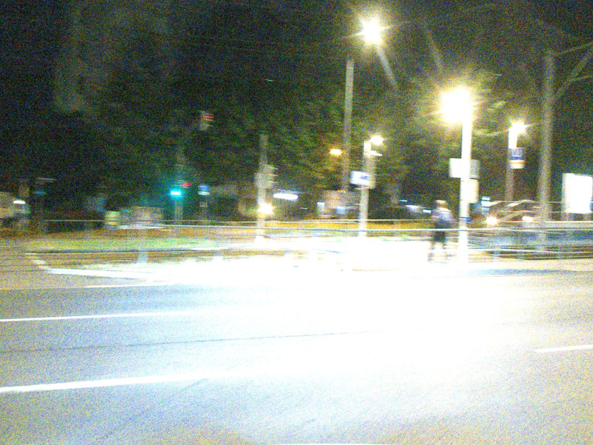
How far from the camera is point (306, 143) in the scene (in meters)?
42.3

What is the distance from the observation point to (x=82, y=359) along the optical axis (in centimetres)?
611

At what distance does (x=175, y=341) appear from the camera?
698 centimetres

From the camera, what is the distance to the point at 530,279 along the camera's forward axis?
1320cm

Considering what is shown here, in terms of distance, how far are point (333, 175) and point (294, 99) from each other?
19.9ft

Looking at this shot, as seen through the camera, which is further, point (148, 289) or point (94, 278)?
point (94, 278)

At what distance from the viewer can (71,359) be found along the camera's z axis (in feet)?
19.8

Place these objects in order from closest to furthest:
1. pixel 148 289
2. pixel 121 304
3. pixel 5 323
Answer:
pixel 5 323
pixel 121 304
pixel 148 289

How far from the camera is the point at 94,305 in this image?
9.12 metres

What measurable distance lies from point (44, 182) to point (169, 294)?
37.2 m

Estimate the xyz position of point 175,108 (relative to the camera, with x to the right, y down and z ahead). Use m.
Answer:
(-8.87, -7.98, 44.72)

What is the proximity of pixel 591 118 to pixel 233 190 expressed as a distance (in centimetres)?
2877

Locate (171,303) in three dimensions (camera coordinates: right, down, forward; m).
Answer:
(-1.95, 1.20, 9.49)

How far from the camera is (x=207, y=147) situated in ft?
143

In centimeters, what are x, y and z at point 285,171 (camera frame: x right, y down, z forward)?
(-79, -361, 4487)

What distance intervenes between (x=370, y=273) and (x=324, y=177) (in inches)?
1237

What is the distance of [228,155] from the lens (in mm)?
44040

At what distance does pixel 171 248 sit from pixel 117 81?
22.6 meters

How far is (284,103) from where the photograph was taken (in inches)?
1724

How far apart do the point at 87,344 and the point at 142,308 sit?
228 cm

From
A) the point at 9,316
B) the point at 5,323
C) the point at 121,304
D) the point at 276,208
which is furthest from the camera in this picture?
the point at 276,208

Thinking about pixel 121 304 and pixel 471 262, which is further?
pixel 471 262

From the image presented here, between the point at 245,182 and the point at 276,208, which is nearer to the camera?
the point at 245,182
